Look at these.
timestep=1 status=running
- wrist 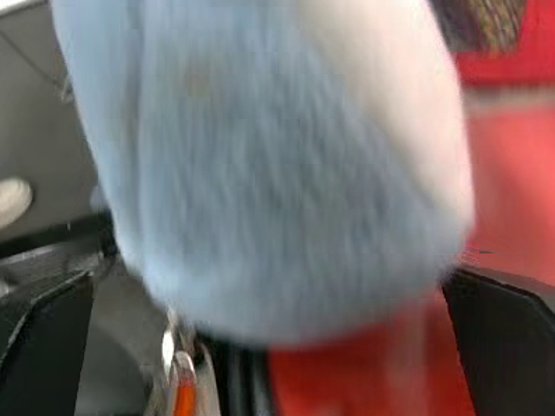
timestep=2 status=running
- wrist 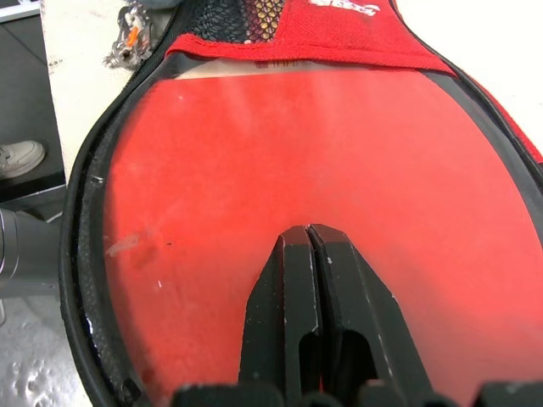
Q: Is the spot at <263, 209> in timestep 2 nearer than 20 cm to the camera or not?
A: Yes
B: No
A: A: Yes
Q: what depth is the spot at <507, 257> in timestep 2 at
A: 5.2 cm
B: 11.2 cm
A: B: 11.2 cm
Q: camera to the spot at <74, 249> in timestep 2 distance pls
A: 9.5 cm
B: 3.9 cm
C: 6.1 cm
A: A: 9.5 cm
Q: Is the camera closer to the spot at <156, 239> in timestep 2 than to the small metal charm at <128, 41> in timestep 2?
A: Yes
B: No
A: A: Yes
